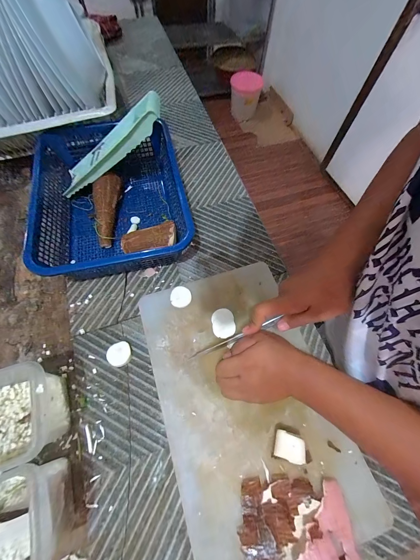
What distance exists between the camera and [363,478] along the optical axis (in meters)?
0.300

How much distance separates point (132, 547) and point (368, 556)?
0.288m

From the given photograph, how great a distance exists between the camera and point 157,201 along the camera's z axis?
0.490 metres

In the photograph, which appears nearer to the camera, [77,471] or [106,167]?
[77,471]

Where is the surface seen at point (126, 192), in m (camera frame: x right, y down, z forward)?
(-0.184, -0.192, 0.494)

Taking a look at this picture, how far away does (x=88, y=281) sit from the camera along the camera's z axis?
1.346 ft

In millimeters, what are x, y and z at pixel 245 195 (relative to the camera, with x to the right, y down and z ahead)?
(81, -191, 508)

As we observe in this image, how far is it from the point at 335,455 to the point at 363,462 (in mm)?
38

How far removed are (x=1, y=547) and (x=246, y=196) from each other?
2.022 feet

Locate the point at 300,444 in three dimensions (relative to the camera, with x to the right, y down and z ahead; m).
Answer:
(0.117, 0.213, 0.290)

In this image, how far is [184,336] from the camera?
37.4cm

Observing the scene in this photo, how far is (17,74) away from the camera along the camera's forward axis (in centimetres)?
38.6

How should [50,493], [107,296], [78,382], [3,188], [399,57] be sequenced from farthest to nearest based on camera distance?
[399,57]
[3,188]
[107,296]
[78,382]
[50,493]

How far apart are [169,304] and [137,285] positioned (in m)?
0.074

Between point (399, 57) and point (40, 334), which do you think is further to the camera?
point (399, 57)

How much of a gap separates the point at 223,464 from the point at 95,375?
0.224 meters

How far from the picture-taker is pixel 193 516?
281 millimetres

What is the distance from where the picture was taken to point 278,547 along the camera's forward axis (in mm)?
264

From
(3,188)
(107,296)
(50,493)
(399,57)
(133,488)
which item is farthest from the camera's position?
(399,57)

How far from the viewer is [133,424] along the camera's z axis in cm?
32.4

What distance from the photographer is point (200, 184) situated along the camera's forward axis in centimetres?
52.1

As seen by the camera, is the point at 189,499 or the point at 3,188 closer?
the point at 189,499

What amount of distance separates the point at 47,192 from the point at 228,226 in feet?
1.307
